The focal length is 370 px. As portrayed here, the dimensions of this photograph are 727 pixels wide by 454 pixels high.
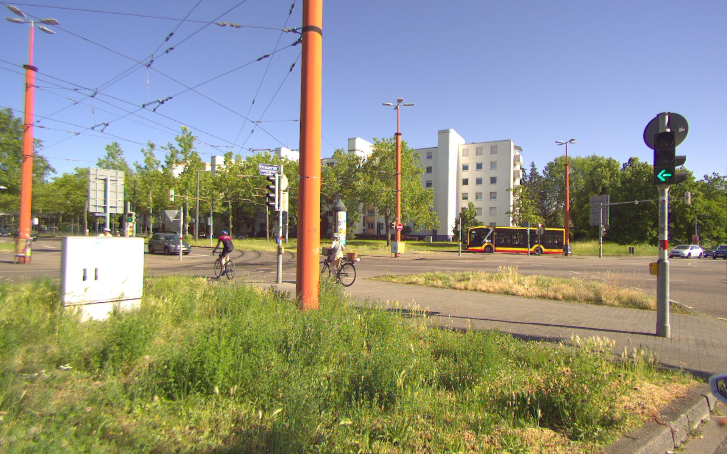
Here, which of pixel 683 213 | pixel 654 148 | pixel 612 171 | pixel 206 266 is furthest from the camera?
pixel 612 171

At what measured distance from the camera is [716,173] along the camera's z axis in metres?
66.9

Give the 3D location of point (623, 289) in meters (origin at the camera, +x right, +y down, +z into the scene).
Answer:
(6.35, 1.42, 9.22)

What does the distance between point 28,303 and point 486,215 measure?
70467 mm

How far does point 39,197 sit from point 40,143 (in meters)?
21.3

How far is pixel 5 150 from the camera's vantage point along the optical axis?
54.8 m

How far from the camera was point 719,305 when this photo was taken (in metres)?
8.72

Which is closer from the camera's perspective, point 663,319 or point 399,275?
point 663,319

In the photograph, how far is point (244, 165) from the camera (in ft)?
216

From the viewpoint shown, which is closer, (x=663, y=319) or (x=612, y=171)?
(x=663, y=319)

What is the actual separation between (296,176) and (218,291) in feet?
8.80

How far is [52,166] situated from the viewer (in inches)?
2446

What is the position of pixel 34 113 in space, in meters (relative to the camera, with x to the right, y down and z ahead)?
(-17.86, -6.04, 20.08)

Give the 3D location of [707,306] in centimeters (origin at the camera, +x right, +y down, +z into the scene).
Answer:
(781, 170, 854)

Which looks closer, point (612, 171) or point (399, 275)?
point (399, 275)

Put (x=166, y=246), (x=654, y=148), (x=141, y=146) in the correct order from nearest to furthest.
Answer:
(x=654, y=148) < (x=166, y=246) < (x=141, y=146)

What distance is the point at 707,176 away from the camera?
6808 cm

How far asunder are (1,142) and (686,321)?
253 ft

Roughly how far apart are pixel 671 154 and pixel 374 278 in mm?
8665

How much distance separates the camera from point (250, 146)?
17153 millimetres

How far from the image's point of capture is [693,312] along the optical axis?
7746 millimetres

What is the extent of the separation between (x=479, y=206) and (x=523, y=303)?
215ft

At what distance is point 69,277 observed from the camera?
19.9ft
